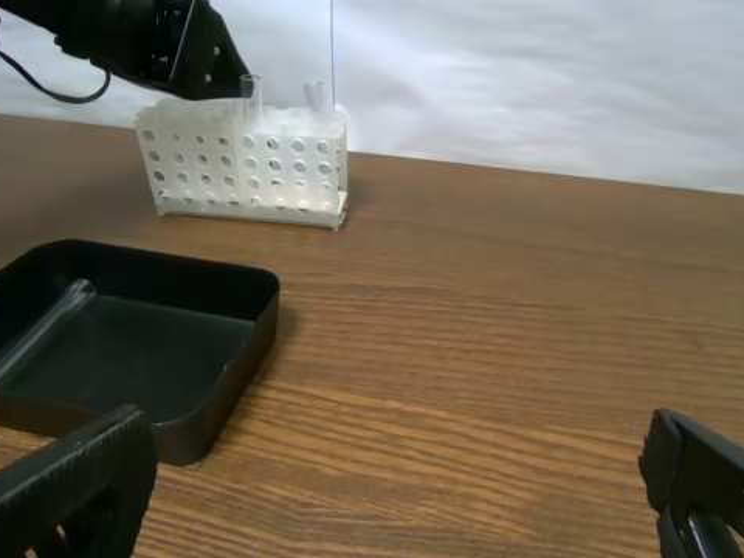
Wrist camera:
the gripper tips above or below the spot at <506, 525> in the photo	above
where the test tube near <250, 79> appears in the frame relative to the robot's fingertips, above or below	above
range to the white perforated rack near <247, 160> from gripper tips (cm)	39.1
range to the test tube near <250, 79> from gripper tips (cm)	39.9
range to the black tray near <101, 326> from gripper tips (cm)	32.6
